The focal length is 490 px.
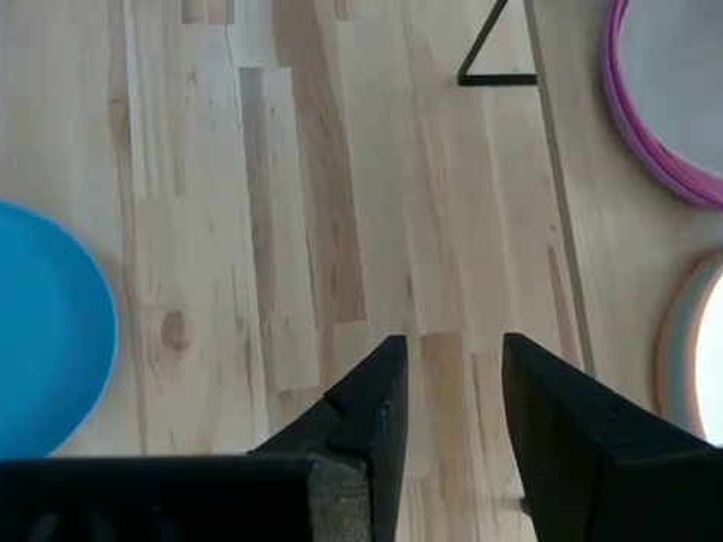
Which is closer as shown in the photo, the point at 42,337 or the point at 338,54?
the point at 42,337

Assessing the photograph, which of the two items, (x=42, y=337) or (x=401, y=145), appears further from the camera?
(x=401, y=145)

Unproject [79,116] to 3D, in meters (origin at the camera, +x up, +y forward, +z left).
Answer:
(0.125, 0.416, 0.226)

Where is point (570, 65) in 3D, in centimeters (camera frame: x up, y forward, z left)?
(13.8, 31.4, -14.0)

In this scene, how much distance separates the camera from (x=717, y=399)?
0.831 ft

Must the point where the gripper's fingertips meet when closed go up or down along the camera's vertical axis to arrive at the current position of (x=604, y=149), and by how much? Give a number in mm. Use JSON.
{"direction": "up", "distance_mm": 100}

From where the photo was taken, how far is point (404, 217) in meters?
0.440

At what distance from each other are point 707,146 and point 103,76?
0.462 meters

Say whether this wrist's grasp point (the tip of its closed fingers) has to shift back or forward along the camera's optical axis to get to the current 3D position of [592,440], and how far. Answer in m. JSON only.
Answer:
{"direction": "back", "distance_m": 0.047}

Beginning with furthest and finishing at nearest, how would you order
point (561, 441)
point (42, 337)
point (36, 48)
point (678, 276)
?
point (36, 48) > point (42, 337) > point (678, 276) > point (561, 441)

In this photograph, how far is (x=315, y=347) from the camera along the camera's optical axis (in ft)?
1.358

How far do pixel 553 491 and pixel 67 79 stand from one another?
0.476 metres

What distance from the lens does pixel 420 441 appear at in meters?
0.414

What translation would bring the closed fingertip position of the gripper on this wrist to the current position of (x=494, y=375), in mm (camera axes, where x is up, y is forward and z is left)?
(-76, 323, -99)

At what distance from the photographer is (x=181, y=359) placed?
1.310 ft

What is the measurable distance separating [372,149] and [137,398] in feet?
0.924

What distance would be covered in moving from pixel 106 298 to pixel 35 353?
6.7 centimetres

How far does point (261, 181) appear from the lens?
42.7 cm

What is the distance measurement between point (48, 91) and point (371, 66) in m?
0.267

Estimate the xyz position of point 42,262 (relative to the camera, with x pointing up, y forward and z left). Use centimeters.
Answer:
(0.6, 38.5, 23.5)

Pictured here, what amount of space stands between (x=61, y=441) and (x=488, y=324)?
33.9 cm

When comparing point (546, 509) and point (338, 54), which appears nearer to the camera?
point (546, 509)

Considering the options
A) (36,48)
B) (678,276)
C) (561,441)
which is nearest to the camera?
(561,441)

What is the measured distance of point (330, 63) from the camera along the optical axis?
1.480 feet

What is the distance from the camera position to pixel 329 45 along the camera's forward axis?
0.454m

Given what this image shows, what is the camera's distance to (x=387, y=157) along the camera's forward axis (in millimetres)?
446

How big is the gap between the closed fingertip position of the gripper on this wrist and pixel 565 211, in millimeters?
231
